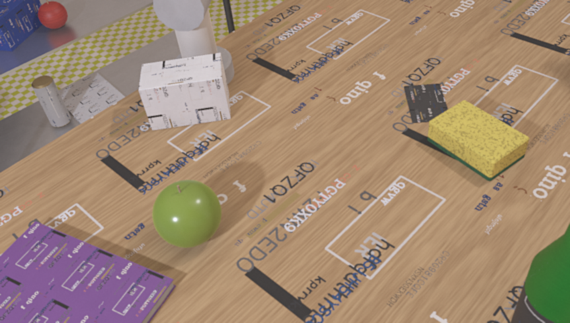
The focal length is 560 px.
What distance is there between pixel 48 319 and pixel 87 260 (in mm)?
79

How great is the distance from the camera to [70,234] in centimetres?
70.0

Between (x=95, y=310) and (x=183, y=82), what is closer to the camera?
(x=95, y=310)

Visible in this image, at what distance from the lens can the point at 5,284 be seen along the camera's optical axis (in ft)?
2.089

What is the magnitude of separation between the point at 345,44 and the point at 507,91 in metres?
0.275

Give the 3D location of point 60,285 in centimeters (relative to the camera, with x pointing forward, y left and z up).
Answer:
(62.8, 25.2, -13.9)

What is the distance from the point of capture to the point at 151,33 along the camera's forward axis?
232.4 cm

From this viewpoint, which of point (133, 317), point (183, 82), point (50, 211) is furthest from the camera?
point (183, 82)

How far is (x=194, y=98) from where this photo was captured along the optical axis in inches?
31.46

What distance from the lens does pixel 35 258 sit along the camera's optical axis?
660 millimetres

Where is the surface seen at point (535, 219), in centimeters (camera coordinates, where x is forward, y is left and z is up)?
(64.6, -28.9, -6.6)

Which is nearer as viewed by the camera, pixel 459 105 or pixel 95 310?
pixel 95 310

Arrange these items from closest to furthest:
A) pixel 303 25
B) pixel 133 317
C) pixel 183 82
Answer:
pixel 133 317, pixel 183 82, pixel 303 25

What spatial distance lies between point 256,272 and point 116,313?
156 millimetres

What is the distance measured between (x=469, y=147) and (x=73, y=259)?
1.623 ft

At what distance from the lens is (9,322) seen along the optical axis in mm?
600

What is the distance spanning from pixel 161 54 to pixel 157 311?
119.6cm

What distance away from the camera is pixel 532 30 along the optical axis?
3.017 ft

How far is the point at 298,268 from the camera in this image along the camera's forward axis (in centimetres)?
63.0

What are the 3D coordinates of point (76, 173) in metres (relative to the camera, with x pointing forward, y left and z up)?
(0.779, 0.289, -0.017)

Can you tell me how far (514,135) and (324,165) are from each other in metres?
0.241

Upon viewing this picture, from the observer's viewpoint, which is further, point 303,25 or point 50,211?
point 303,25

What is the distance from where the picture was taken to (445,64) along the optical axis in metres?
0.877
